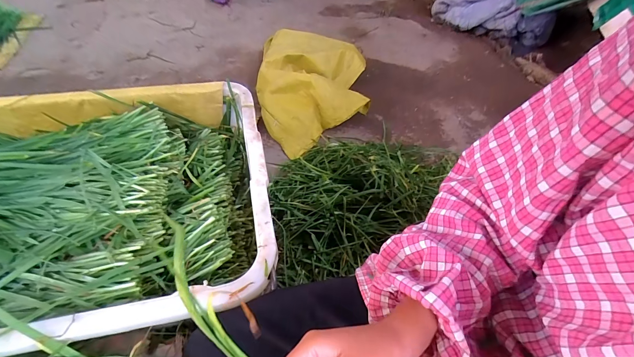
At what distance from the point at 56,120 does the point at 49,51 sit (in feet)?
3.59

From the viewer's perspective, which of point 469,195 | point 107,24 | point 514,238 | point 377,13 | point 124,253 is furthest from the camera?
point 377,13

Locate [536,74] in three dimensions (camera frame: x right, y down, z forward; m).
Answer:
(1.076, -0.512, 1.447)

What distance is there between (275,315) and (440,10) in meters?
1.95

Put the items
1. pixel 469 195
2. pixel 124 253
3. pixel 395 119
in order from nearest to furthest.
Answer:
1. pixel 469 195
2. pixel 124 253
3. pixel 395 119

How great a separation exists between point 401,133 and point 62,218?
102.1cm

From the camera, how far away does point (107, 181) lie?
45.3 cm

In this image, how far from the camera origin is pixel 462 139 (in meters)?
1.13

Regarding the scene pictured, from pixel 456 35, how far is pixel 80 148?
1.82 metres

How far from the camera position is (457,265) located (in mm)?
236

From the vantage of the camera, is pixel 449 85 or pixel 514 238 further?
pixel 449 85

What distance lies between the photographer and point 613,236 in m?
0.18

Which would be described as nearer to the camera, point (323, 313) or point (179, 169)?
point (323, 313)

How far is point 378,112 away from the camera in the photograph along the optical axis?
1.18 m

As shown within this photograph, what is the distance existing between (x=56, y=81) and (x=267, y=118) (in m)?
0.92

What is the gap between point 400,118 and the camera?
119.4 centimetres

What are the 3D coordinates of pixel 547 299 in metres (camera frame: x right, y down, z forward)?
(0.193, 0.101, 0.247)

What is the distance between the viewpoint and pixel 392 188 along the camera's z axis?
2.627 ft

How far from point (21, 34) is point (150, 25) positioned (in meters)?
0.55

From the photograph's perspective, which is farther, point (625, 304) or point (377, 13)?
point (377, 13)

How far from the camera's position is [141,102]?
0.60m

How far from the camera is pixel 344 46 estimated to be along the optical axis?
1.18 m

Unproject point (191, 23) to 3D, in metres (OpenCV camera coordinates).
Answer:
(-0.662, -0.817, 1.556)
